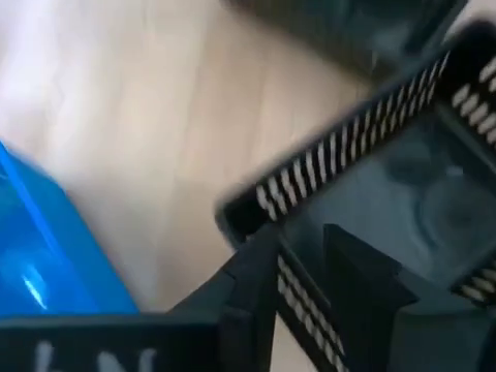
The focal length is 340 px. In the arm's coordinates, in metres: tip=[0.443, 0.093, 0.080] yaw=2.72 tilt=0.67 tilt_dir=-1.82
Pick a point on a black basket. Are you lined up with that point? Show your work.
Black basket: at (464, 191)
Spot straight below the gripper: (310, 263)
Offset right in the picture ≈ 0.090 m
Offset up in the picture ≈ 0.041 m
Picture right, in the arm's axes = (cos(yaw), sin(yaw)) = (cos(2.72), sin(2.72)) = (-0.912, 0.409)
Picture up, in the arm's axes = (-sin(yaw), cos(yaw)) = (-0.409, -0.912)
Move = offset right × picture right + offset up × picture up = 0.090 × (-0.912, 0.409) + 0.041 × (-0.409, -0.912) = (-0.099, -0.001) m
Target = tip + move = (0.443, 0.093) + (-0.099, -0.001) = (0.344, 0.092) m
Length of the move = √((-0.099)² + (-0.001)²) = 0.099 m
Lined up (within 0.02 m)? 0.099 ≥ 0.02, so no
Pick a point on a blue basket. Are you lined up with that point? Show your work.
Blue basket: at (28, 268)
Spot straight below the gripper: (310, 263)
Offset right in the picture ≈ -0.170 m
Offset up in the picture ≈ -0.003 m
Picture right, in the arm's axes = (cos(yaw), sin(yaw)) = (cos(2.72), sin(2.72)) = (-0.912, 0.409)
Picture up, in the arm's axes = (-sin(yaw), cos(yaw)) = (-0.409, -0.912)
Move = offset right × picture right + offset up × picture up = -0.170 × (-0.912, 0.409) + (-0.003) × (-0.409, -0.912) = (0.156, -0.067) m
Target = tip + move = (0.443, 0.093) + (0.156, -0.067) = (0.599, 0.026) m
Length of the move = √(0.156² + (-0.067)²) = 0.170 m
Lined up (within 0.02 m)? 0.170 ≥ 0.02, so no
